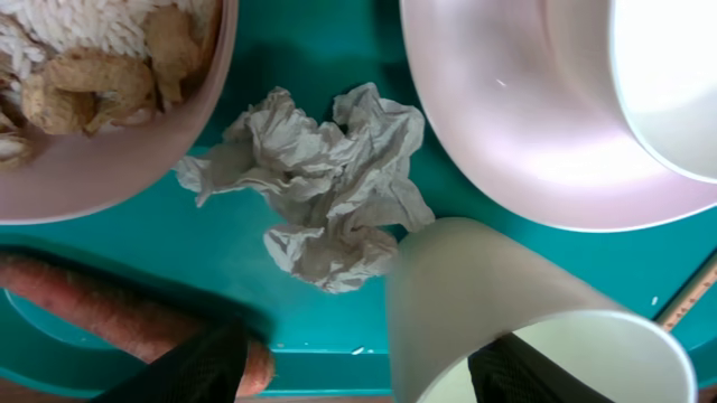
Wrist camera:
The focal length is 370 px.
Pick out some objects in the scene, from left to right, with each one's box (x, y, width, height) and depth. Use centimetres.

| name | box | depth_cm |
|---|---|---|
| pink plate | [0, 0, 239, 224] | 10.0 |
| teal tray | [0, 0, 717, 397] | 15.7 |
| carrot | [0, 252, 274, 145] | 14.9 |
| brown meat piece | [22, 74, 73, 60] | 9.7 |
| brown meat piece | [45, 48, 108, 85] | 10.0 |
| brown meat piece | [146, 6, 55, 97] | 9.8 |
| crumpled white tissue | [175, 83, 260, 210] | 12.4 |
| pink plate | [402, 0, 315, 232] | 13.4 |

